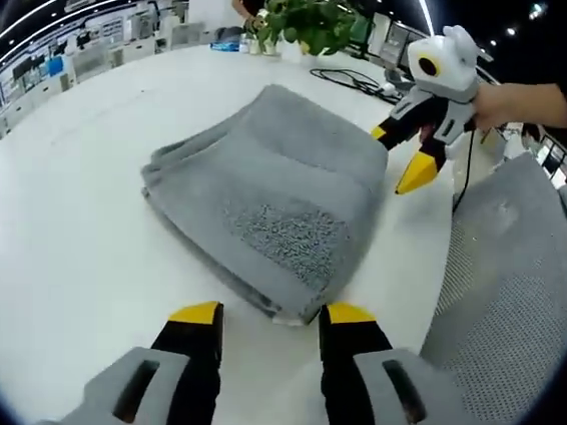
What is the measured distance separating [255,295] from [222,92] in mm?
361

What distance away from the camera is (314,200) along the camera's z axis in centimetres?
14.2

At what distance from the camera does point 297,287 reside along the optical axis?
0.369ft

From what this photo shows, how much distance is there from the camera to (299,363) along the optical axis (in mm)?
110

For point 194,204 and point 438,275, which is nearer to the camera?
point 194,204

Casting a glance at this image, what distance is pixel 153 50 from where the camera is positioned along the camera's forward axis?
1.58 m

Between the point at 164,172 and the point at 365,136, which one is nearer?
the point at 164,172

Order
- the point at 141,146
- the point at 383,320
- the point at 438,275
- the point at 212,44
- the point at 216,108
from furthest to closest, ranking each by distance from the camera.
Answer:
the point at 212,44, the point at 216,108, the point at 141,146, the point at 438,275, the point at 383,320

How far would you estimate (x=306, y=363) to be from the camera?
11.1cm

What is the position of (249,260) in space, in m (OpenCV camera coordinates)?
(-0.019, 0.028, 0.120)

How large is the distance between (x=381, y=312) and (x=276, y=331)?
3.20 inches

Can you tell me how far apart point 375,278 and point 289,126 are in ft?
0.54

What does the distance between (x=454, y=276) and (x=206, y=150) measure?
0.28 metres

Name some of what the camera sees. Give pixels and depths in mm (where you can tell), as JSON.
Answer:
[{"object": "grey mesh chair", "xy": [509, 266]}, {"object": "grey towel", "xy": [267, 190], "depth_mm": 149}, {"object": "potted plant", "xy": [309, 18]}, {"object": "white table", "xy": [58, 215]}]

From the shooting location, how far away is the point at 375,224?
0.642 ft

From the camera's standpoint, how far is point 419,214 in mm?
218

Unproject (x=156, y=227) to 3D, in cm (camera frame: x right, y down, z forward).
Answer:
(-10.5, 1.3, 15.3)

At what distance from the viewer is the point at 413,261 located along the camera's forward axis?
0.571 ft
